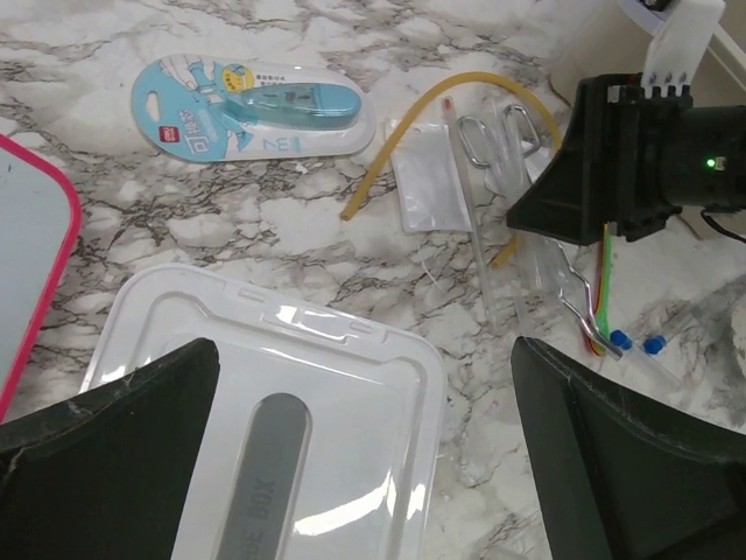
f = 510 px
Can you estimate how long the blue packaged correction tape seen at (220, 110) is (centimeters)?
16.8
Next: the blue packaged correction tape seen at (220, 110) or the lid seen at (309, 490), which is closer to the camera?
lid
